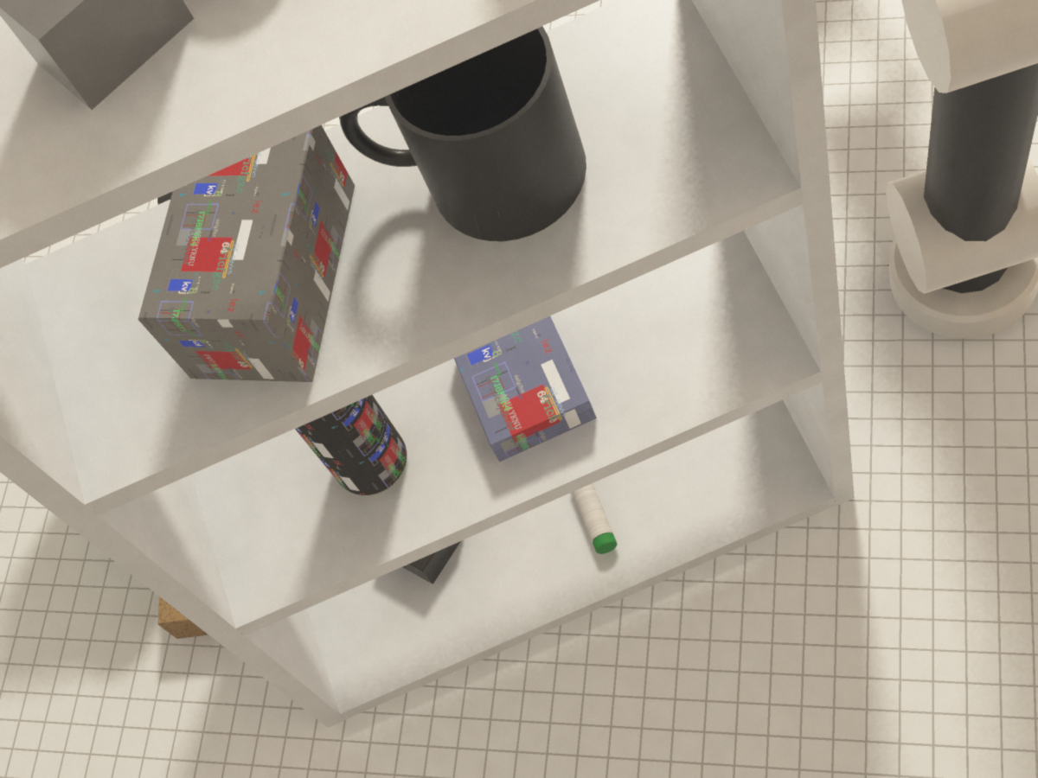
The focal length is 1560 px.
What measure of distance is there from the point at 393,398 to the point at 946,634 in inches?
17.94

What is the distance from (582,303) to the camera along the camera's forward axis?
1.102 metres

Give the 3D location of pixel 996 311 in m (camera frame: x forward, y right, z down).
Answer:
(1.252, 0.382, -0.062)

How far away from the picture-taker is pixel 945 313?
126.0 cm

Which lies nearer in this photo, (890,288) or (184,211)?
(184,211)

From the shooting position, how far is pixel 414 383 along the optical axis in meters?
1.103

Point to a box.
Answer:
(524, 389)

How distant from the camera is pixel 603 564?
4.094 feet

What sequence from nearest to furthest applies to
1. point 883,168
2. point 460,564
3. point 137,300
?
point 137,300
point 460,564
point 883,168

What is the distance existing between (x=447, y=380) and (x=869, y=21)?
0.611 metres

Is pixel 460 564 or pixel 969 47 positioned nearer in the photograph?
pixel 969 47

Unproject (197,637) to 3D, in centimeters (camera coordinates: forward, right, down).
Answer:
(131.6, -27.0, 20.9)

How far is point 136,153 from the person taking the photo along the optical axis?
66.7 cm

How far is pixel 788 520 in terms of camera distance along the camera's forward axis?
1.237 meters

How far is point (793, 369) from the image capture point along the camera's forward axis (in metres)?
1.043

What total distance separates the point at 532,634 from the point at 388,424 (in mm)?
287

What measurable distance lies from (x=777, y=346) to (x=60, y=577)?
685 millimetres

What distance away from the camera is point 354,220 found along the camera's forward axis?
0.901m
